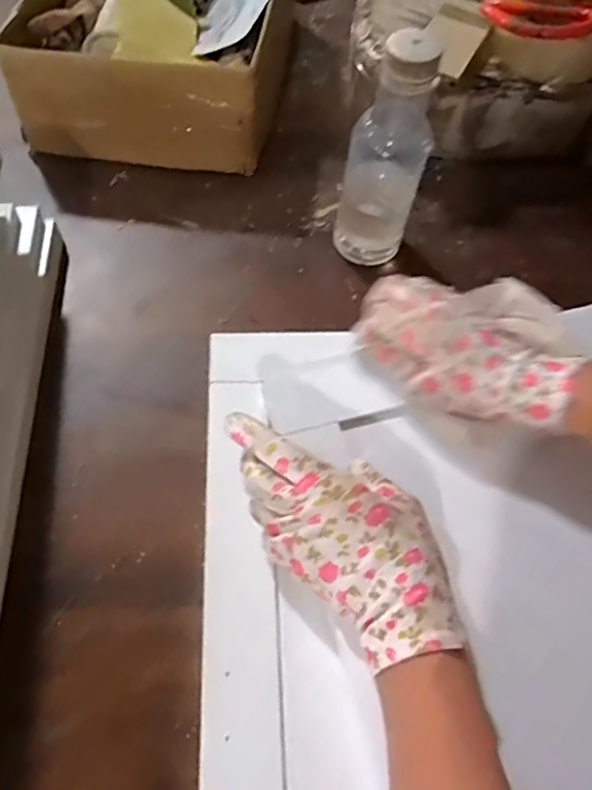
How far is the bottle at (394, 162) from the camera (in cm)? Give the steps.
Edges: (427, 31), (352, 264)
Physical size ≈ 20.8 cm
Size in pixels = √((427 - 352)² + (264 - 31)²) = 245 px
Focal length ≈ 600 px
Distance from the camera = focal length · physical size / size in pixels = 600 · 20.8 / 245 = 50.9 cm
